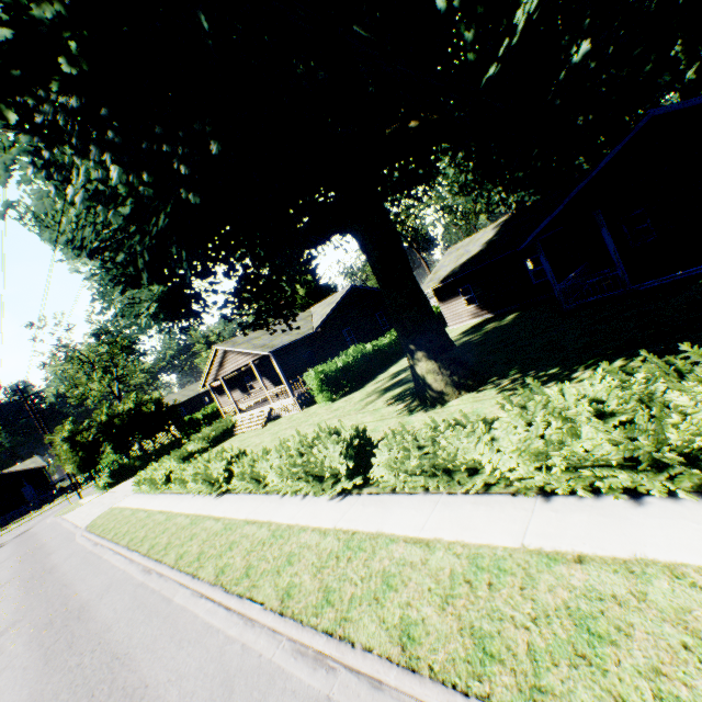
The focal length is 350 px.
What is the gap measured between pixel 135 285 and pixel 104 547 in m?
10.9

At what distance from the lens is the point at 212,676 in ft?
17.5

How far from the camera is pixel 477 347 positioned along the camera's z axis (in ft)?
57.7

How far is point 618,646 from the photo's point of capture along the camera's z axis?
326 cm

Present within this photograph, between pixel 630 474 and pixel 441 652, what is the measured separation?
3373 millimetres

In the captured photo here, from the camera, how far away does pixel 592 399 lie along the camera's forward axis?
17.3ft

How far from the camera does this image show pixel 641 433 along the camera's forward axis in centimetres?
448

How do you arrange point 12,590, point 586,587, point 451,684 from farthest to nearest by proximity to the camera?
point 12,590 → point 586,587 → point 451,684

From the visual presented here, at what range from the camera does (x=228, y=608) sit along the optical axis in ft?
22.2

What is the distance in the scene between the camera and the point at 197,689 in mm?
5223

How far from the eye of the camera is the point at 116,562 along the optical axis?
12188 millimetres

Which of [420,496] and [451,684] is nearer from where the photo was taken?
[451,684]

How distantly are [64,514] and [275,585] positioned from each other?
32429 millimetres

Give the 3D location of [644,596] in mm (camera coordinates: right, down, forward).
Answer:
(2971, 2483, 3555)

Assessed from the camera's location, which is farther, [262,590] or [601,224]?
[601,224]

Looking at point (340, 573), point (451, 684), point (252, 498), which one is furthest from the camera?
point (252, 498)

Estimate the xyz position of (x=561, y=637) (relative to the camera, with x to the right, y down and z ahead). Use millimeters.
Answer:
(2123, 2898, 3547)

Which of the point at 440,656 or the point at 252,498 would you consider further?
the point at 252,498

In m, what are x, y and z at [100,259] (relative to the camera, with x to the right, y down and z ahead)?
(-7.97, -2.91, 11.16)

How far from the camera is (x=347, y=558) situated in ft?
20.7

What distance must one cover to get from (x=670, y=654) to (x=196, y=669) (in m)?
6.33

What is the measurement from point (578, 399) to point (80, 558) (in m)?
19.1

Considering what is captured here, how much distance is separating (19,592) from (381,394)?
1694 centimetres
